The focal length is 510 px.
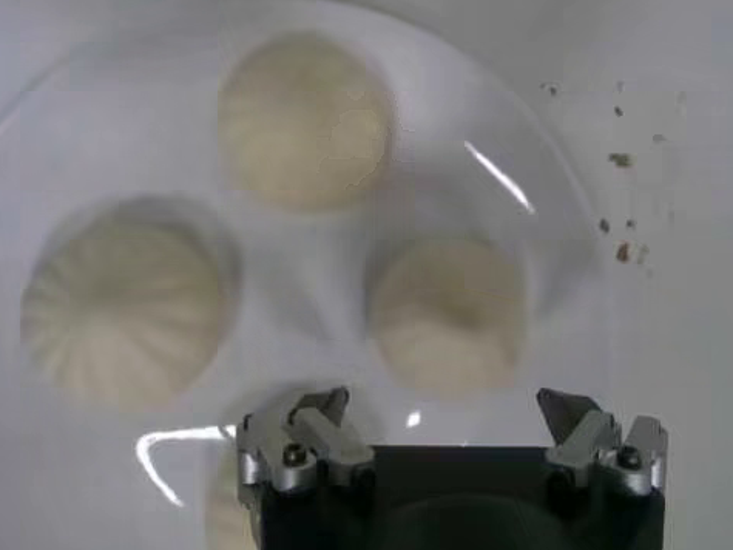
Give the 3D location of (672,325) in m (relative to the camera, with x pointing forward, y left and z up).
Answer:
(0.282, -0.182, -0.030)

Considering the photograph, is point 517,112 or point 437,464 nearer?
point 437,464

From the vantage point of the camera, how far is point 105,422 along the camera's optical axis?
248mm

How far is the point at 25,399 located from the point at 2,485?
3.7cm

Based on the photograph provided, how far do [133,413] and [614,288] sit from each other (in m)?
0.26

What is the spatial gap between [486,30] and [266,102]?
13.0 cm

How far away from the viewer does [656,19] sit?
0.947 feet

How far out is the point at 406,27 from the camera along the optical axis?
0.808 feet

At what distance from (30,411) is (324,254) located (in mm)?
149

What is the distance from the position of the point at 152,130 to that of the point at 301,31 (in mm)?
85

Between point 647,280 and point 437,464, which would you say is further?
point 647,280

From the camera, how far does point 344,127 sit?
26.2 centimetres

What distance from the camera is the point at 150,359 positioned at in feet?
0.83

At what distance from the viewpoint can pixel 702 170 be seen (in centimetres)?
28.8

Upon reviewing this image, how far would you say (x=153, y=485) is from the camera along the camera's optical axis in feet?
0.82

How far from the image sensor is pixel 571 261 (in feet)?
0.89

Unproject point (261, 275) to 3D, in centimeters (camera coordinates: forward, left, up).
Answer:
(26.0, 5.2, 0.0)

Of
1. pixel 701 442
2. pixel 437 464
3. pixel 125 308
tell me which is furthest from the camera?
pixel 701 442

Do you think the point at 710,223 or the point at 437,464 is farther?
the point at 710,223

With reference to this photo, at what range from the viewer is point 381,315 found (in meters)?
0.27

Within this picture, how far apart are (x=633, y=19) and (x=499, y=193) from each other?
142 mm

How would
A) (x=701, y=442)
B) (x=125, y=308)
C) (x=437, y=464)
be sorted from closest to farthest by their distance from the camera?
1. (x=437, y=464)
2. (x=125, y=308)
3. (x=701, y=442)

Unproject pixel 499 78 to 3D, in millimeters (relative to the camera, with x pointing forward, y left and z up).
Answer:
(278, -75, 111)
